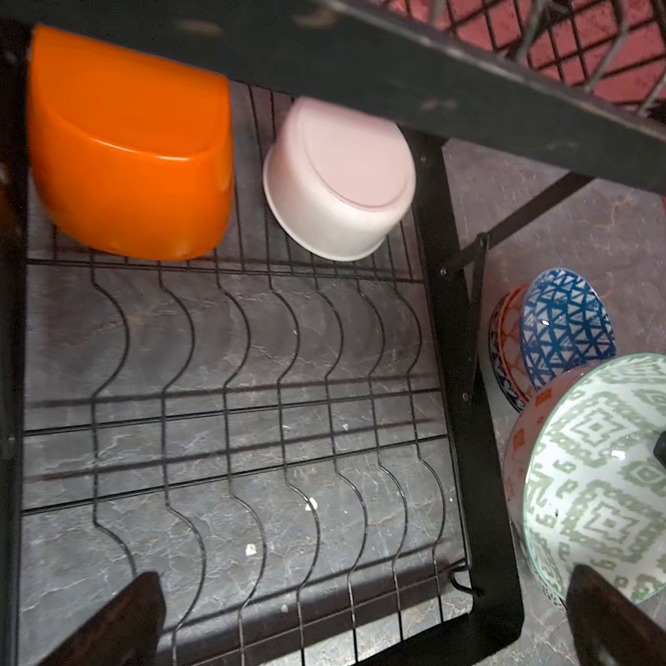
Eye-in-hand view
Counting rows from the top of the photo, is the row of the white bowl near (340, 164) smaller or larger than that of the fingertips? smaller
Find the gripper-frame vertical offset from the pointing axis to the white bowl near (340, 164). 75 millimetres up
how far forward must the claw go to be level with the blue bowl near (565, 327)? 276 millimetres
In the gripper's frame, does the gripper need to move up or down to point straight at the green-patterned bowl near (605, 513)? down
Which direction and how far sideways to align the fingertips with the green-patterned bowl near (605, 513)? 141 millimetres right
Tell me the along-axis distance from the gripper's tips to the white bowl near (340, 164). 237 millimetres
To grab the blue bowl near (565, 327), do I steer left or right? right
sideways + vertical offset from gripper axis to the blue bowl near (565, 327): 184 millimetres right, then 53 millimetres down
